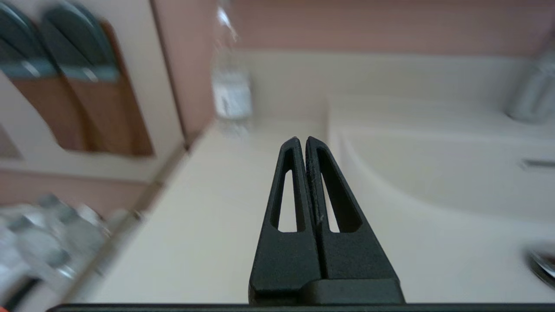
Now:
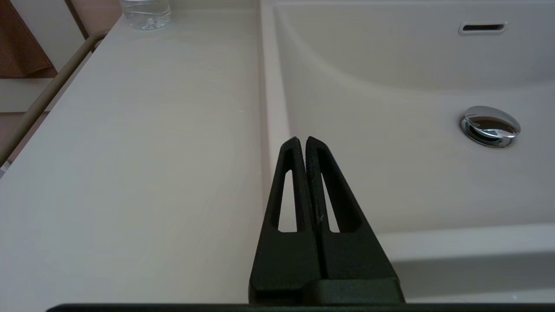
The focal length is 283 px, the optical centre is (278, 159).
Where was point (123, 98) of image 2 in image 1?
[207, 199]
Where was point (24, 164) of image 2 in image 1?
[128, 250]
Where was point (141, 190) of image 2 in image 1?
[212, 292]
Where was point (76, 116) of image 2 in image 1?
[170, 211]
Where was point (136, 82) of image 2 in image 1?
[219, 185]
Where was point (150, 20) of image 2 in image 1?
[235, 127]
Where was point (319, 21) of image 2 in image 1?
[378, 147]
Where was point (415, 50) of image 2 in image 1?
[472, 178]
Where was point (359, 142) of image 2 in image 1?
[411, 264]
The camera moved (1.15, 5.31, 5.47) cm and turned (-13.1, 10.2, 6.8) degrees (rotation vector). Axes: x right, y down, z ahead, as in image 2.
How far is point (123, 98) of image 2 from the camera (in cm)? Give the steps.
Match in image 1: (207, 199)
Lens distortion: small
Without the rotation = (207, 199) rotated by (13.1, -10.2, -6.8) degrees = (153, 146)
Disparity in y = 146 - 98 = 48 px
Pixels from centre = 146 - 159 = -13 px
Depth = (focal length * move down - pixels from centre * move ahead) / disparity = (283 * 5.31 - (-13) * 5.47) / 48 = (1502.73 - (-71.11)) / 48 = 1573.84 / 48 = 32.8 cm
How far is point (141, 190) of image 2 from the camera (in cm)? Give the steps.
Match in image 1: (212, 292)
Lens distortion: small
Without the rotation = (212, 292) rotated by (13.1, -10.2, -6.8) degrees = (176, 234)
Disparity in y = 234 - 190 = 44 px
Pixels from centre = 234 - 159 = 75 px
Depth = (focal length * move down - pixels from centre * move ahead) / disparity = (283 * 5.31 - 75 * 5.47) / 44 = (1502.73 - 410.25) / 44 = 1092.48 / 44 = 24.8 cm
